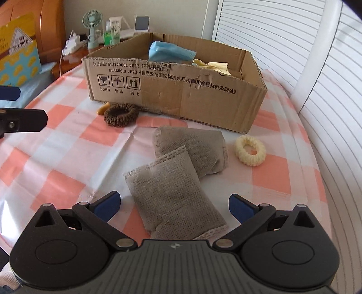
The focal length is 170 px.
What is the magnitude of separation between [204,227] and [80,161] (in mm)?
148

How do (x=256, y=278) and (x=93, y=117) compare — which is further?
(x=93, y=117)

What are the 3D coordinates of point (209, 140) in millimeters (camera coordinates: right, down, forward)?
(33, -14, 168)

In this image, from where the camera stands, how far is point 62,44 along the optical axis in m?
0.557

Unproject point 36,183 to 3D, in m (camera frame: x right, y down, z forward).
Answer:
(-0.162, 0.033, 0.142)

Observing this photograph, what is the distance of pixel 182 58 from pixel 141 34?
0.420ft

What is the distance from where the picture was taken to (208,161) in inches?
6.35

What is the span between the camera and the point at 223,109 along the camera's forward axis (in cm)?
19.6

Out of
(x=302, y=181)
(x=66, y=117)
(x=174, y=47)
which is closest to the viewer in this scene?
(x=302, y=181)

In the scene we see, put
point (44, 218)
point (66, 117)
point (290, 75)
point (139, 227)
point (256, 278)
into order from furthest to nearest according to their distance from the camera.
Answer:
point (290, 75) → point (66, 117) → point (139, 227) → point (44, 218) → point (256, 278)

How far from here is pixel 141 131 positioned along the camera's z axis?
0.679ft

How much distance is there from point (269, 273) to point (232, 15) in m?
0.922

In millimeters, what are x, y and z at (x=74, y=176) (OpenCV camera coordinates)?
(-110, 23, 156)

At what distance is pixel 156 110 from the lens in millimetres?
225

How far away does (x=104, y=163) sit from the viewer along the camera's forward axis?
0.562ft

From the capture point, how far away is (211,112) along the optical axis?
0.205 meters

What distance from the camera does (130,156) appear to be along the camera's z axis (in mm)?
181

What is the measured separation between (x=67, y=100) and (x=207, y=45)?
32.6 centimetres

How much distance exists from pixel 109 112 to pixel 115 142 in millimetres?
49

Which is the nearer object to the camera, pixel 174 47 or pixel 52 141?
pixel 52 141

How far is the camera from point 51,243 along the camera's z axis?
4.9cm

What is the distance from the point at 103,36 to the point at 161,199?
2.709ft
